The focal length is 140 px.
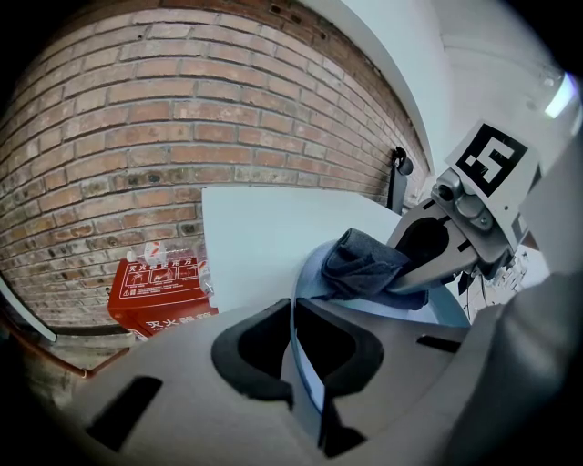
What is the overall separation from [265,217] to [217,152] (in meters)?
0.257

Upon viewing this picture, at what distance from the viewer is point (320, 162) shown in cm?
54.5

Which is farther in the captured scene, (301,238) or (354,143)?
(354,143)

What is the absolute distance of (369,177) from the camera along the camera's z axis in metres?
0.810

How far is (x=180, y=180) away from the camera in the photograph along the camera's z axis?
0.314 m

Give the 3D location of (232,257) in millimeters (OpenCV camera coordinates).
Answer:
(-79, 33, 172)

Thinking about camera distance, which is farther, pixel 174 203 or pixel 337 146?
pixel 337 146

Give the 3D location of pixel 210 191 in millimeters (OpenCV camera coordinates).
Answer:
(-227, -115, 345)

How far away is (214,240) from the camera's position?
0.620 feet

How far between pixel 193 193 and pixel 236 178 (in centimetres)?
13.9

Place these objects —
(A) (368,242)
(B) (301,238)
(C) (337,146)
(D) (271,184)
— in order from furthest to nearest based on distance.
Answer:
(C) (337,146) → (D) (271,184) → (B) (301,238) → (A) (368,242)

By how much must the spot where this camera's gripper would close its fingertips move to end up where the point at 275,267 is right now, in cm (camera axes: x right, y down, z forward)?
(-3.0, -0.7, 6.8)

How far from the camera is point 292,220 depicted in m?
0.302

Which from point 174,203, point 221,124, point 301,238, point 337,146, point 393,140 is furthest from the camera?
point 393,140

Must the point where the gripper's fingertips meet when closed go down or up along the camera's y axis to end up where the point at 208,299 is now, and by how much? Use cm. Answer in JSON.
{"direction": "down", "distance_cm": 12.0}

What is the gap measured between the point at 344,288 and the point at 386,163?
44.14 inches

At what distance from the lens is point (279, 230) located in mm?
255

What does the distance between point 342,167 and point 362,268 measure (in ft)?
2.113

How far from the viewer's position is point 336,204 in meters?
0.489

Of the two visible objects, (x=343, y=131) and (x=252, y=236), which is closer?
(x=252, y=236)

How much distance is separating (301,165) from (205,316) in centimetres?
57.7

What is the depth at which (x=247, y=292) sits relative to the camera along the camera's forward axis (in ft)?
0.446

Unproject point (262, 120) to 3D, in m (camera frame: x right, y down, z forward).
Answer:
(-0.089, -0.339, 0.345)

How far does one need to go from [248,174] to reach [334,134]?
40.6 cm

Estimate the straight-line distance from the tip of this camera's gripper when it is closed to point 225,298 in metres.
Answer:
0.077

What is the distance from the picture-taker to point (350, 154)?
0.609 meters

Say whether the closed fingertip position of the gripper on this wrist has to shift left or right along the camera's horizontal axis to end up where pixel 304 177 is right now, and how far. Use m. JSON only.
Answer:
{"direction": "right", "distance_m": 0.044}
